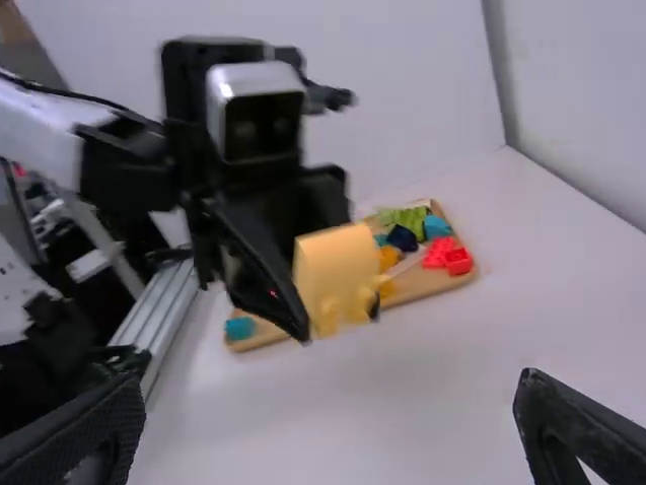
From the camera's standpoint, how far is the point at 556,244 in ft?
1.71

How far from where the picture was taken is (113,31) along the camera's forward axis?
709mm

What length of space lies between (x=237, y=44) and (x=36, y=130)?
15.9 cm

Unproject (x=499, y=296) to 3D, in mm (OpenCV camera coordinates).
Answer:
(214, 66, 478)

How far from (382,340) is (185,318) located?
1.289ft

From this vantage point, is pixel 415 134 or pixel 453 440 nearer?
pixel 453 440

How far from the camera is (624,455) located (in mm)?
60

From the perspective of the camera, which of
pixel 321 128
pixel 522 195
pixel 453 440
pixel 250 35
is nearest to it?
pixel 453 440

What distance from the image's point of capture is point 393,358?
0.46 meters

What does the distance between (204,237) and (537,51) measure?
66.6 cm

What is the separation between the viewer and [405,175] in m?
0.86

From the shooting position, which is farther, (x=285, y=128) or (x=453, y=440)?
(x=453, y=440)

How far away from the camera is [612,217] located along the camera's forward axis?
52.7 cm

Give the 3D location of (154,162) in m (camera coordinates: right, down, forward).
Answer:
(-0.120, -0.056, 0.283)

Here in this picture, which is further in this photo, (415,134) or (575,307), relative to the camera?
(415,134)

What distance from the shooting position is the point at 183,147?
269 millimetres

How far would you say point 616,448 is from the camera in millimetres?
62

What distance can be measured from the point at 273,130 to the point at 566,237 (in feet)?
1.56

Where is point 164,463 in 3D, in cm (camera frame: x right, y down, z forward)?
(-18.1, 25.3, 45.0)

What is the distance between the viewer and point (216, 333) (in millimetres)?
639

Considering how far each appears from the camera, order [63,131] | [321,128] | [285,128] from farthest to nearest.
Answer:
1. [321,128]
2. [63,131]
3. [285,128]

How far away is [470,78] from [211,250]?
0.72 m

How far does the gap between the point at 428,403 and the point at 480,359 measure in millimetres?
73
